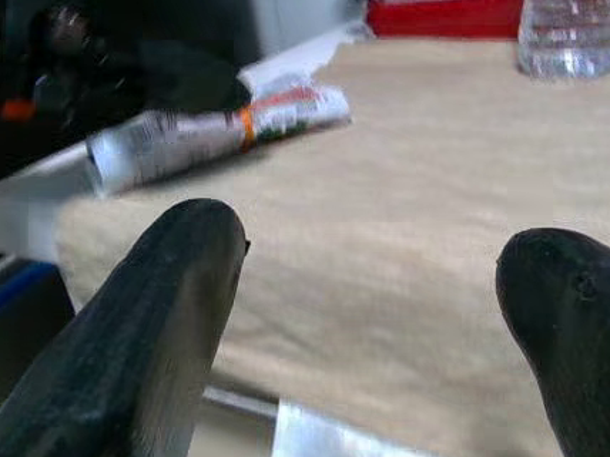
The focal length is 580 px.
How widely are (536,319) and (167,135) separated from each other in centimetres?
21.5

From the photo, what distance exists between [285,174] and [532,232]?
17.9 cm

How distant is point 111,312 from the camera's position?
67 mm

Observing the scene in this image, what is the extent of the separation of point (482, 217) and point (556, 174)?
0.05 meters

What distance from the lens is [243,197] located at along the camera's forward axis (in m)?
0.25

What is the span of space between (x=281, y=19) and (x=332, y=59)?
0.34 metres

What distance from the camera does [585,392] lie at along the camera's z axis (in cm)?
7.5

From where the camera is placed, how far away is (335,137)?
305 mm

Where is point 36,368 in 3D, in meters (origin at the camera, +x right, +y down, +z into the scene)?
(-0.029, 0.015, 0.063)

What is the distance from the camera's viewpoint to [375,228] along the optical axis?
20.7 centimetres

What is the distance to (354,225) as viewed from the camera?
0.692 ft

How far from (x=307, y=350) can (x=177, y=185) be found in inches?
4.04

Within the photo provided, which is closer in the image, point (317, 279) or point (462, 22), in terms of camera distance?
point (317, 279)

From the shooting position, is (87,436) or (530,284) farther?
(530,284)

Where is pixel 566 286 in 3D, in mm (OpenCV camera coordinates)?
(36, 8, 79)

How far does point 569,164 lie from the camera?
0.757ft

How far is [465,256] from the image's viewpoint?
18.4 centimetres

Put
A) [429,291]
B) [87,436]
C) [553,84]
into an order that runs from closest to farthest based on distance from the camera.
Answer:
[87,436]
[429,291]
[553,84]

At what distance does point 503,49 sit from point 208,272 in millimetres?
402

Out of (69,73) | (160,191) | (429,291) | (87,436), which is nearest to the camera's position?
(87,436)

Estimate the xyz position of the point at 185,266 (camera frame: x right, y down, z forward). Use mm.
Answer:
(-16, 5, 78)

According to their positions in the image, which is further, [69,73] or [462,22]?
[462,22]

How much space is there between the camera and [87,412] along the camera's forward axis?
5.7 centimetres
